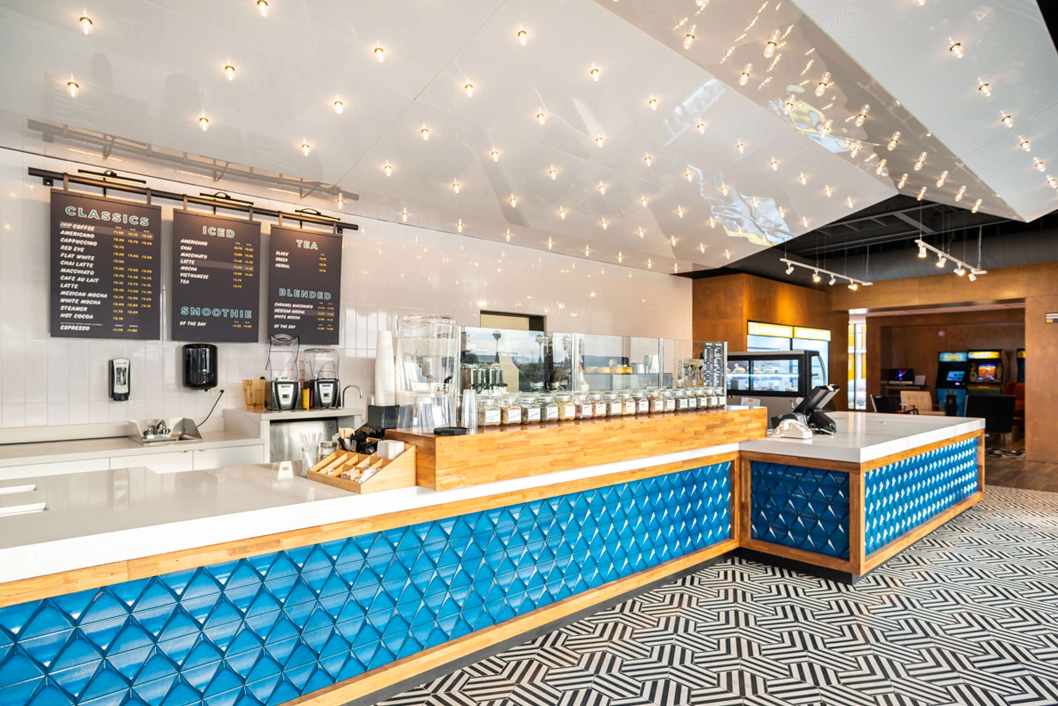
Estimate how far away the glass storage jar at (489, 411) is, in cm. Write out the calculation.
Edge pixels: (489, 395), (489, 426)
True size ~ 15.3 cm
Apparent size = 426 - 395 = 31 px
Focal length ~ 590 px
Depth = focal length * true size / apparent size = 590 * 15.3 / 31 = 291.2 cm
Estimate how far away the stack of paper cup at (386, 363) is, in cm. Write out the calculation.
Edge pixels: (385, 330), (385, 405)
True size ~ 35.9 cm
Apparent size = 405 - 330 = 75 px
Depth = focal length * true size / apparent size = 590 * 35.9 / 75 = 282.4 cm
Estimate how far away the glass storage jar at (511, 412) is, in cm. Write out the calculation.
Edge pixels: (511, 395), (511, 424)
True size ~ 14.8 cm
Apparent size = 424 - 395 = 29 px
Depth = focal length * true size / apparent size = 590 * 14.8 / 29 = 301.1 cm
